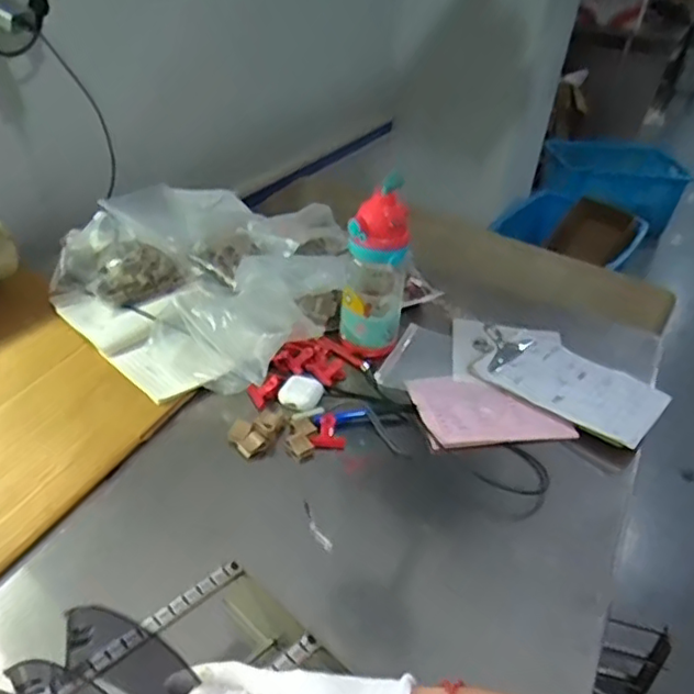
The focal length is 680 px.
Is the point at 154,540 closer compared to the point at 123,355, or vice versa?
the point at 154,540

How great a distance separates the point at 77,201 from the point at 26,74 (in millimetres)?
214

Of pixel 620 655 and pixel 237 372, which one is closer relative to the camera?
pixel 237 372

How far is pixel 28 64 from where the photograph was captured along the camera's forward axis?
1.053 m

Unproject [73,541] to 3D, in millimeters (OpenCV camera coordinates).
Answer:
(-247, 176, 611)

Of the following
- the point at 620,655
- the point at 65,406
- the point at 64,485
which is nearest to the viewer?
the point at 64,485

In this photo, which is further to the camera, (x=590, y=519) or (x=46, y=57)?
(x=46, y=57)

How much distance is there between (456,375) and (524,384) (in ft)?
0.268

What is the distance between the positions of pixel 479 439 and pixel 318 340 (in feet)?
0.767

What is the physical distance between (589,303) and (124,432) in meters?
1.227

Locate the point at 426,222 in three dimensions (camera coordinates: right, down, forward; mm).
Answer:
(194, -304, 1654)

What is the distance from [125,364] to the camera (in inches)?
30.47

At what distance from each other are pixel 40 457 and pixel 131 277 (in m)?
0.284

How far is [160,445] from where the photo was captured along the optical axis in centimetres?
70.9

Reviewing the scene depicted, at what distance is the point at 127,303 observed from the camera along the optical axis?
84.6cm

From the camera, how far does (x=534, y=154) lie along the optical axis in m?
2.665

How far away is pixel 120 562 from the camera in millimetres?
622

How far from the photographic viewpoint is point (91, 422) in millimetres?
705

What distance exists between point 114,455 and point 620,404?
566 mm

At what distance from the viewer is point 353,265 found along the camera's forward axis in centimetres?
80.8

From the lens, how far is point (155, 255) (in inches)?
35.36

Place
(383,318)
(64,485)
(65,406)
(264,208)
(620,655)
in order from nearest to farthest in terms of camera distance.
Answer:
1. (64,485)
2. (65,406)
3. (383,318)
4. (620,655)
5. (264,208)

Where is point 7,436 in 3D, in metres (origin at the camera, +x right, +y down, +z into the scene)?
(-0.337, 0.089, 0.673)
